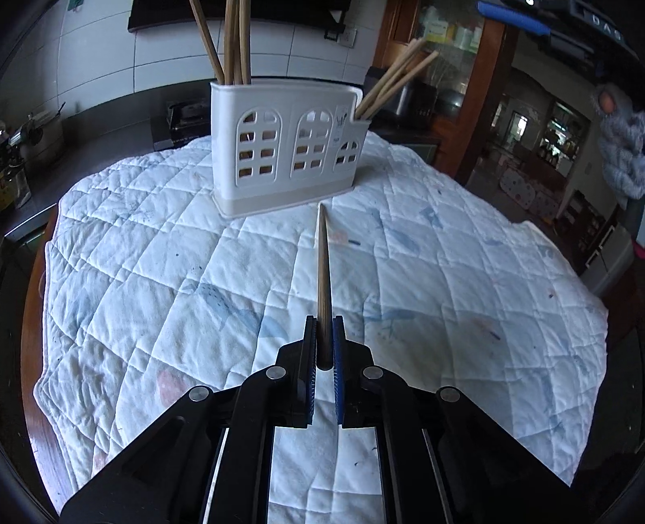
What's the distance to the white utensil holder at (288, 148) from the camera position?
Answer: 239mm
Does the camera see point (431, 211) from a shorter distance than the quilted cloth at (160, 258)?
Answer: no
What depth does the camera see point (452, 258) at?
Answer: 278mm
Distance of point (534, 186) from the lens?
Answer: 2621mm
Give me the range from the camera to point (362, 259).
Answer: 247mm
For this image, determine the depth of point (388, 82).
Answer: 230mm
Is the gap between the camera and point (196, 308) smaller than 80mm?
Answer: no
